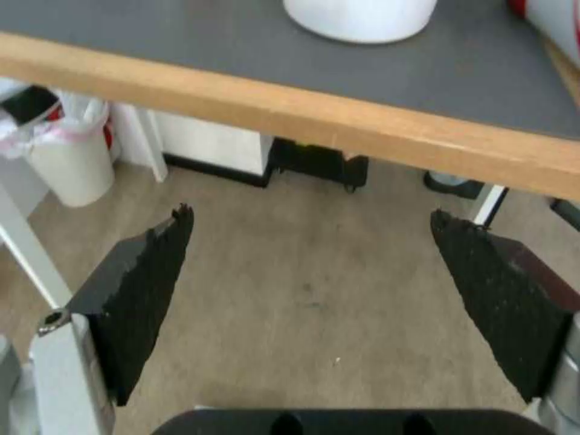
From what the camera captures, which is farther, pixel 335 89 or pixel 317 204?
pixel 317 204

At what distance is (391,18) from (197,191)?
1.135 m

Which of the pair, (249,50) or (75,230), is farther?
(75,230)

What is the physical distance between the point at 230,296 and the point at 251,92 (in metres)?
0.831

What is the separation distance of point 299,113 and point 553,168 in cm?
20.7

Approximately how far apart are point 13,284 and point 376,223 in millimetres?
1391

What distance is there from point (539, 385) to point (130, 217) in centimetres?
136.3

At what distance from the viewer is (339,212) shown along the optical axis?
4.132 ft

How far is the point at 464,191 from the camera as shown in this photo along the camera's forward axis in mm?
1312

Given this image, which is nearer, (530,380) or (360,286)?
(530,380)

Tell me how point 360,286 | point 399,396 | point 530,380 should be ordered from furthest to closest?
point 360,286 > point 399,396 > point 530,380

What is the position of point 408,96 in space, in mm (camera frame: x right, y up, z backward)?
(116, 88, -287)

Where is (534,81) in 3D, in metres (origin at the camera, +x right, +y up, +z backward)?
(0.249, 0.103, -0.296)

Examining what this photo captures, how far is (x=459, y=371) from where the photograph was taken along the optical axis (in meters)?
0.910

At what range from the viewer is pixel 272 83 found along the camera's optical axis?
0.305 m

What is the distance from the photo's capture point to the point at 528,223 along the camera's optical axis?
121.3 centimetres

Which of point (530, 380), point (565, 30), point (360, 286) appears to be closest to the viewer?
point (530, 380)

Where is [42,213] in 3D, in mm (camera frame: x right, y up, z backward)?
(-1051, 8, -1230)

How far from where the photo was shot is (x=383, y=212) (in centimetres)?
126.2

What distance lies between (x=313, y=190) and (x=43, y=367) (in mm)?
1285

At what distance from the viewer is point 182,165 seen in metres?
1.385

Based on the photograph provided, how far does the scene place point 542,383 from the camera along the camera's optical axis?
7.7 centimetres

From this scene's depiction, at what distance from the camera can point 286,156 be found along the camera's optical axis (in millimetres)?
1376
